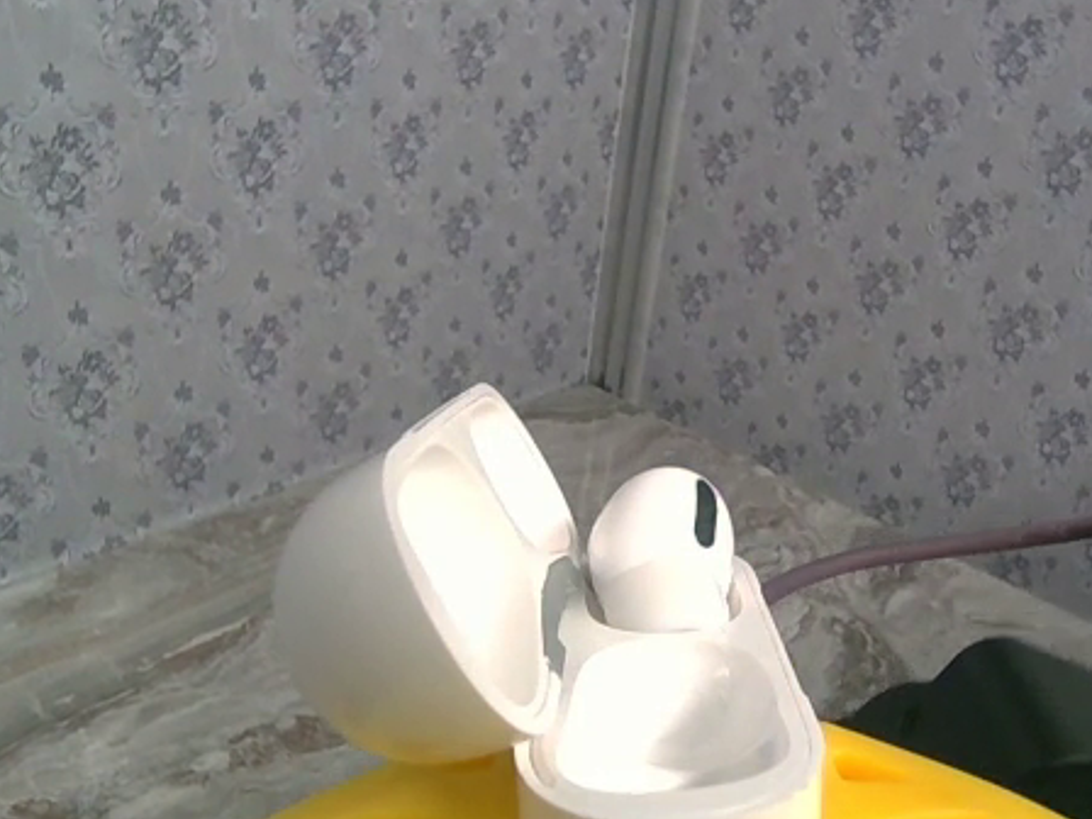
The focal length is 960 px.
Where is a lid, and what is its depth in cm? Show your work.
Pixel: (415, 566)
Edges: (358, 467), (520, 737)
Size in pixels = sqrt((520 - 358)^2 + (737 - 467)^2) = 315 px
Real size: about 2.0 cm
Depth = focal length * real size / size in pixels = 960 * 2.0 / 315 = 6.1 cm
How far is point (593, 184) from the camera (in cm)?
86.6
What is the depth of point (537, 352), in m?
0.89
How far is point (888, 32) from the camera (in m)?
0.73
